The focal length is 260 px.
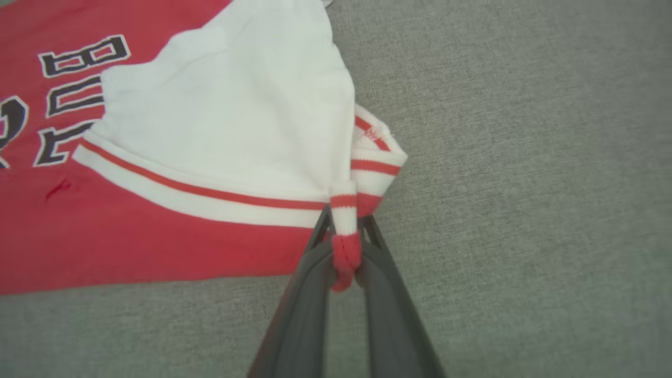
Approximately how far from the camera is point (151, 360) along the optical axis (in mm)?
111

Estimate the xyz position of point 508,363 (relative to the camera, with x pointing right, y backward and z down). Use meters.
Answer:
(0.073, -0.104, 0.073)

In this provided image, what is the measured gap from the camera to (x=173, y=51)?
0.140m

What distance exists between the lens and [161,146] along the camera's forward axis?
0.125 metres

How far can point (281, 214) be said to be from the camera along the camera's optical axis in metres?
0.114

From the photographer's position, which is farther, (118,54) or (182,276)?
(118,54)

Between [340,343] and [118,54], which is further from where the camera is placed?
[118,54]

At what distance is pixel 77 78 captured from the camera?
14.9 centimetres

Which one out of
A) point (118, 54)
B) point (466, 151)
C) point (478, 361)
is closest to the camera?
point (478, 361)

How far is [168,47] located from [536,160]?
20.4cm

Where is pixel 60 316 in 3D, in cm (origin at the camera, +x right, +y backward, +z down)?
(-13.3, -11.7, 6.2)

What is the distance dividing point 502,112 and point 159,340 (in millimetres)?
197

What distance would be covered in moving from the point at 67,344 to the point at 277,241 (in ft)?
0.371

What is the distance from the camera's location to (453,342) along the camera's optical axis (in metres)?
0.107

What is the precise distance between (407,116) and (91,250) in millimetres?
168

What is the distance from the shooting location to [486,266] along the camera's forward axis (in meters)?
0.113

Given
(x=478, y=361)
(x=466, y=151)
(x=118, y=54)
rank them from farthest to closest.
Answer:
(x=118, y=54) > (x=466, y=151) > (x=478, y=361)

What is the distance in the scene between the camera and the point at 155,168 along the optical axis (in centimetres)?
12.3

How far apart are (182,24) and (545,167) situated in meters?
0.217

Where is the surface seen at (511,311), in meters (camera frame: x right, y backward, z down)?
(0.076, -0.108, 0.053)

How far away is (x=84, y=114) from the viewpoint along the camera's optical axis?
0.140 metres

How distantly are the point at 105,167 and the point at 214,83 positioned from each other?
0.069 meters
